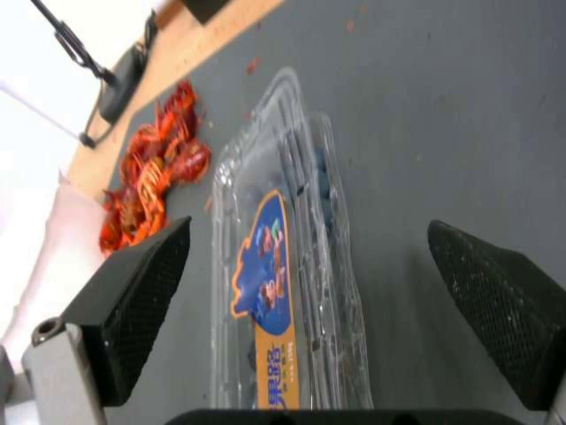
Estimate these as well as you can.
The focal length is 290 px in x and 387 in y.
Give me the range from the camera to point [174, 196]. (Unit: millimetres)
358 mm
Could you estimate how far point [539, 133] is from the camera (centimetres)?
14.8 cm
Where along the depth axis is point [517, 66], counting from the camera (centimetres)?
16.5 cm
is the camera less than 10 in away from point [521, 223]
Yes
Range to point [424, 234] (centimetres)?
16.7 cm
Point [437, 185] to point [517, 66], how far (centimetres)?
6.9 cm
